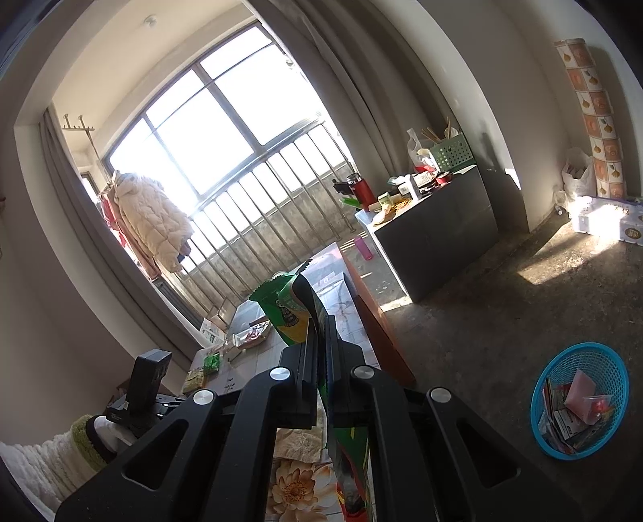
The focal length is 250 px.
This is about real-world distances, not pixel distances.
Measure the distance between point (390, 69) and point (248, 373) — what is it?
4.312ft

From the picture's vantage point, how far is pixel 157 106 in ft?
5.908

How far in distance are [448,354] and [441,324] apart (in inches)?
6.06

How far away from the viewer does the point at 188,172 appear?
2074 millimetres

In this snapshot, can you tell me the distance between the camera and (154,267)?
1.637 m

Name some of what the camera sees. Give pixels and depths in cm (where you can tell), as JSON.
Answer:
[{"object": "blue mesh basket", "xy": [579, 402]}, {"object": "cluttered grey cabinet", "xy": [434, 233], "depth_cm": 92.5}, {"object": "green chip bag", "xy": [289, 317]}]

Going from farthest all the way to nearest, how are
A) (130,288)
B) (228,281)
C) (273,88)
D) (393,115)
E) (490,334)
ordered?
(228,281)
(273,88)
(130,288)
(393,115)
(490,334)

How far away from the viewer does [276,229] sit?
2262 mm

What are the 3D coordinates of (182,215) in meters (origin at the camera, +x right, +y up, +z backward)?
(-1.176, 0.427, -1.869)

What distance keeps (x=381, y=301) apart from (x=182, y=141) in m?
2.289

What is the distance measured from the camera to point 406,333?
947mm

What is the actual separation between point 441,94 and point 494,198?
0.582m

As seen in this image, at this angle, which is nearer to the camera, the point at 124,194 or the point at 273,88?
the point at 124,194

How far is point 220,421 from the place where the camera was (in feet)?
0.204

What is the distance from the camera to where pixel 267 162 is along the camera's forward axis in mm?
2020

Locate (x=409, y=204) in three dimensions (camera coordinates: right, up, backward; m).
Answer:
(0.351, 0.233, -0.899)

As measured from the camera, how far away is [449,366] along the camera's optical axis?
0.695m

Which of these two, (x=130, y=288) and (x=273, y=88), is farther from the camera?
(x=273, y=88)
